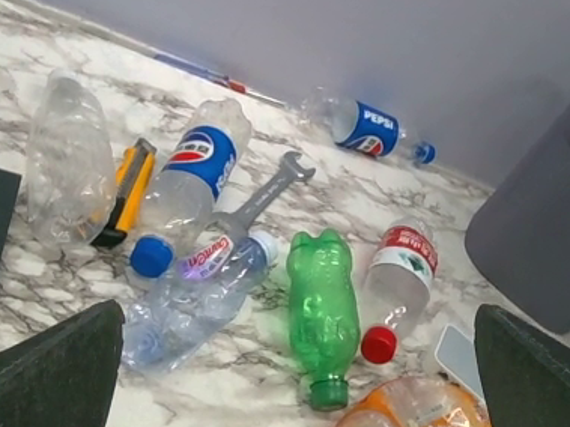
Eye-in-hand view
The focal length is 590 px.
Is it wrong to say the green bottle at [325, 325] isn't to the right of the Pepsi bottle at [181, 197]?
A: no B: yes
B
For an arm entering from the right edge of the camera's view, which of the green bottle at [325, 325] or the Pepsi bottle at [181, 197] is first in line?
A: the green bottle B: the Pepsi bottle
A
